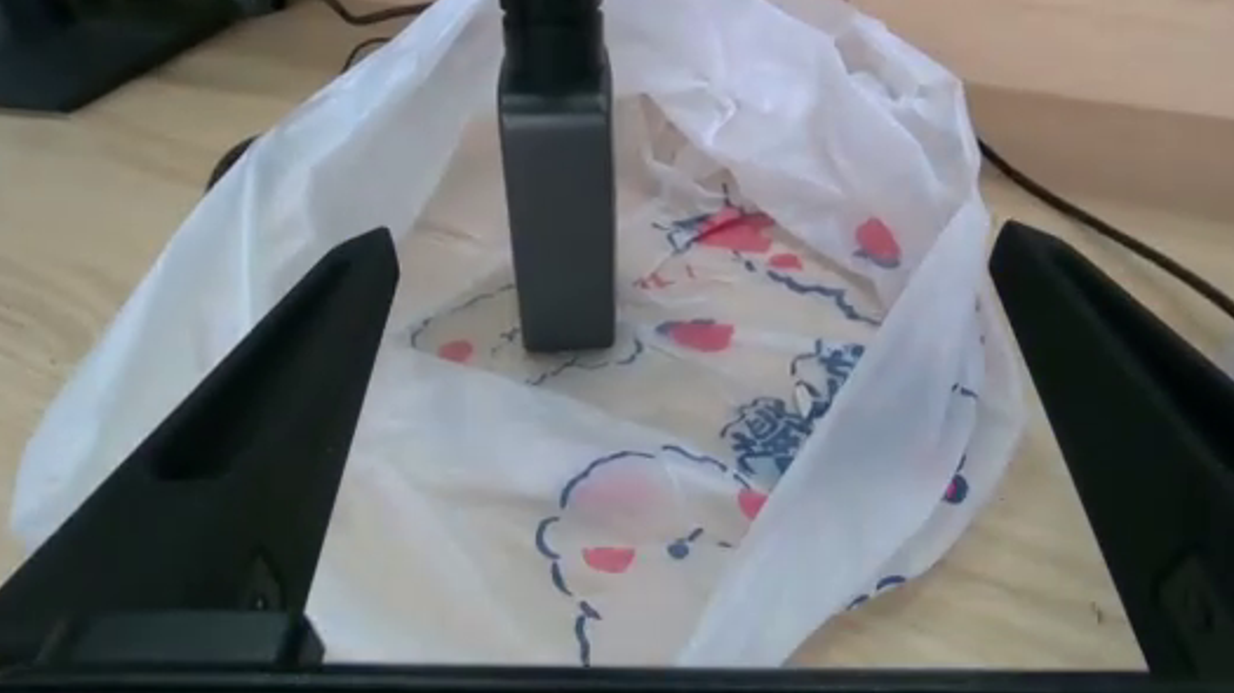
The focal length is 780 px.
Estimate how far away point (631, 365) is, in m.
0.286
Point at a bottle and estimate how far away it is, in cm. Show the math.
Position in the image: (558, 165)
Edges: (502, 149), (612, 145)
Size in the image = √((612 − 502)² + (149 − 145)²) = 110 px
Physical size ≈ 3.4 cm
Distance from the camera = focal length × physical size / size in the image = 780 × 3.4 / 110 = 24.1 cm
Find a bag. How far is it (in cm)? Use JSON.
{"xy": [859, 118], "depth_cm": 34.5}
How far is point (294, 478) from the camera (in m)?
0.085
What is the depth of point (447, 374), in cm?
27.6
